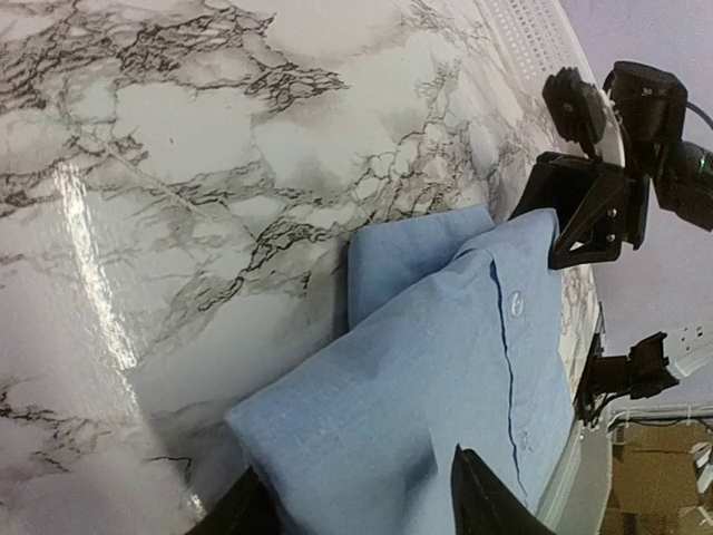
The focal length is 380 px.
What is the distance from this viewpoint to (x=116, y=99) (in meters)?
0.102

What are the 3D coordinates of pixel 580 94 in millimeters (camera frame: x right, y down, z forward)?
(142, -118, 198)

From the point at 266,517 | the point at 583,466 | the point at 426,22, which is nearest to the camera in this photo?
the point at 266,517

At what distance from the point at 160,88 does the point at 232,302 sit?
85mm

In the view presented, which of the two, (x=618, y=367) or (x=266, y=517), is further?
(x=618, y=367)

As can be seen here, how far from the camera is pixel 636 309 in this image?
63.9 centimetres

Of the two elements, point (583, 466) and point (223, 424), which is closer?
point (223, 424)

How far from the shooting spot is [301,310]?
0.488ft

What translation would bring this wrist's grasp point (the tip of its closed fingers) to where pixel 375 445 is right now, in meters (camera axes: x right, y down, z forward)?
(0.002, -0.007, 0.003)

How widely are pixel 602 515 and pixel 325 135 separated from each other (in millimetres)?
1014

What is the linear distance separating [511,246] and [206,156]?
0.145 meters

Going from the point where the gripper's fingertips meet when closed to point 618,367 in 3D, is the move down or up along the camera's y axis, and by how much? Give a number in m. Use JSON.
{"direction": "down", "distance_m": 0.092}

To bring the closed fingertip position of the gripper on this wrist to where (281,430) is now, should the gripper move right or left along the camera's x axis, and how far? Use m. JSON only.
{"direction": "left", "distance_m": 0.019}

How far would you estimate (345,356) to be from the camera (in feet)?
0.342

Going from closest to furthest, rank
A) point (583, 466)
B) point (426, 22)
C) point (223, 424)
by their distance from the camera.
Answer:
point (223, 424), point (426, 22), point (583, 466)

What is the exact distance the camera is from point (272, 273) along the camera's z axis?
14.1cm

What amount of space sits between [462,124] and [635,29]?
1.853 ft

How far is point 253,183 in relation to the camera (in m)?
0.141

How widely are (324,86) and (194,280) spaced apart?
0.122 meters

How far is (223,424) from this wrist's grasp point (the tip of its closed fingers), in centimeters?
5.5

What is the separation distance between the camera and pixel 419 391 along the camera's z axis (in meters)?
0.113

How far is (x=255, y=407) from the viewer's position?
0.080 meters

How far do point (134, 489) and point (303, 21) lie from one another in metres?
0.226

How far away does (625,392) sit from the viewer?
0.470m

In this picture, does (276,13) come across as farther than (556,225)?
No

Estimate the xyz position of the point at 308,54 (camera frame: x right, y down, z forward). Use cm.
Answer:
(-2.9, -11.6, 17.2)

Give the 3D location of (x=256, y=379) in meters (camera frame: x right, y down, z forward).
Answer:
(-0.039, 0.038, 0.130)
